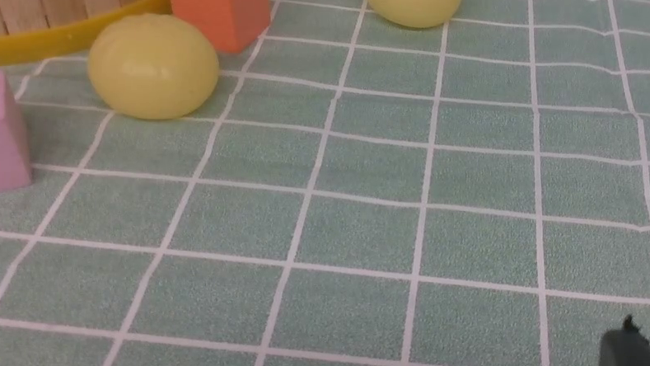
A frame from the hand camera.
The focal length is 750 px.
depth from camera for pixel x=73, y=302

Pixel x=73, y=302 sits about 28.5 cm away.

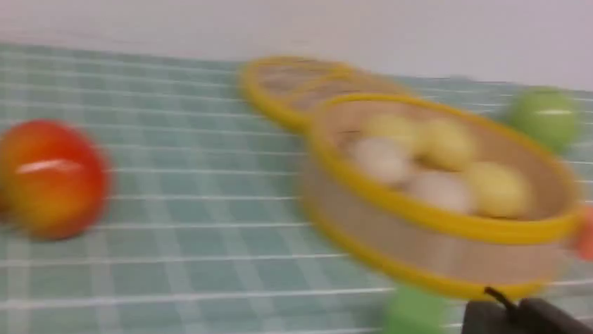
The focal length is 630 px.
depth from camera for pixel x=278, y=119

Pixel x=278, y=119 sits about 64.8 cm away.

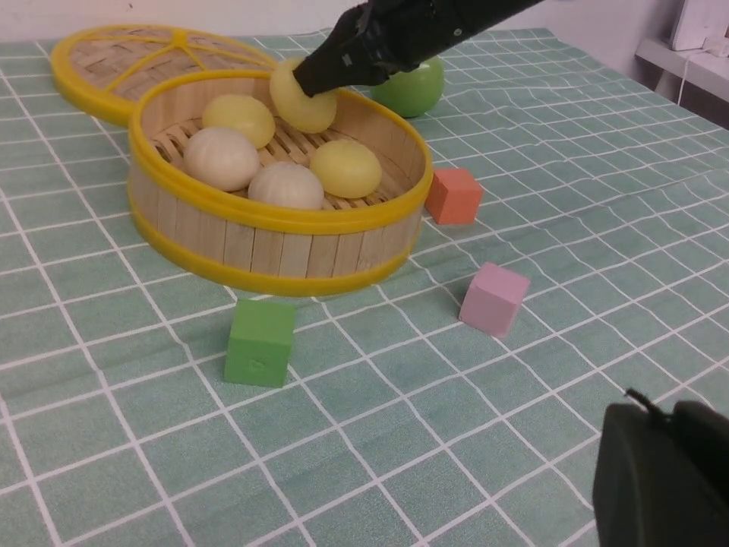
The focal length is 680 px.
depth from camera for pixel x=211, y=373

Pixel x=211, y=373 sits about 39.4 cm away.

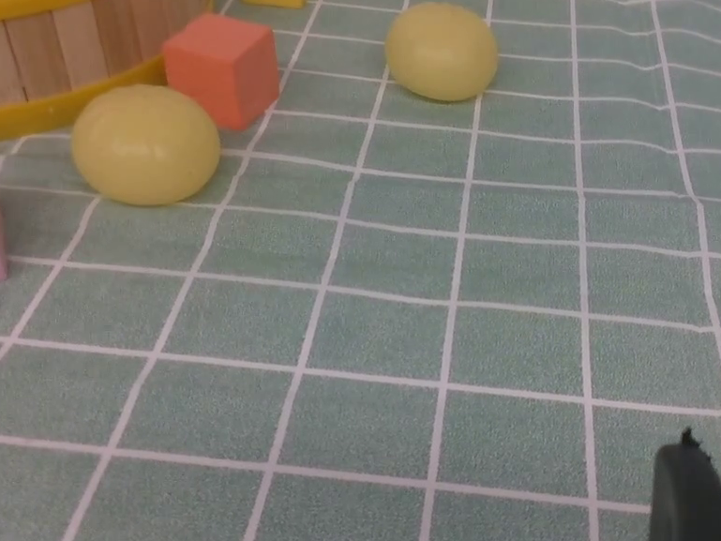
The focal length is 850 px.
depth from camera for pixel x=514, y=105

Pixel x=514, y=105 sits about 40.8 cm away.

